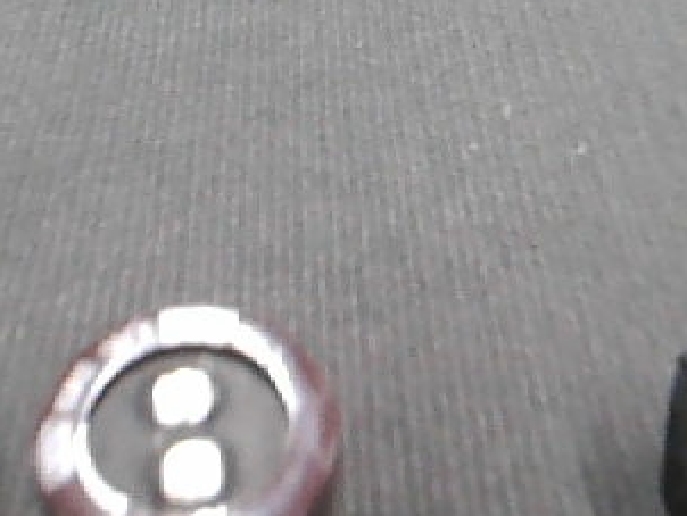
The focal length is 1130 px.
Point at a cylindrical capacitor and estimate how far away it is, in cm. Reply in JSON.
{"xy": [189, 430], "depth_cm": 8.4}
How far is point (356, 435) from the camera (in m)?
0.148
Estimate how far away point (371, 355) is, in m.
0.164
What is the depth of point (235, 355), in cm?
8.8
